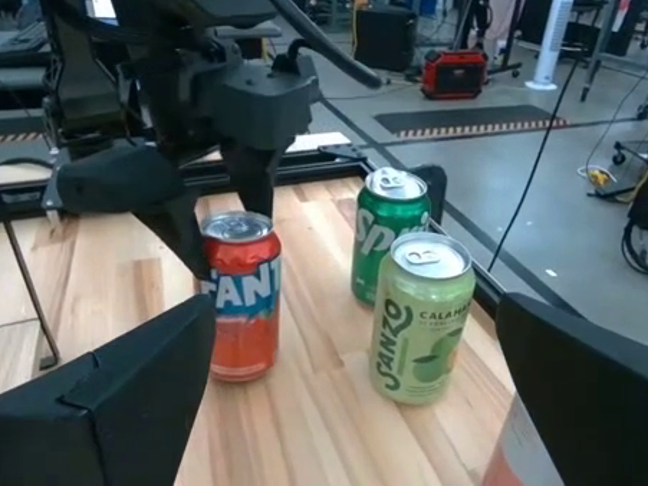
**As the camera sees it, on which side, right or left, is the red can near <243, 242> free to be touched without a sideways swipe also catching the green can near <426, 272>?**
Left

**If the red can near <243, 242> and the green can near <426, 272> swapped places, on which side of the green can near <426, 272> would the red can near <243, 242> then be in the image, right or left?**
Right

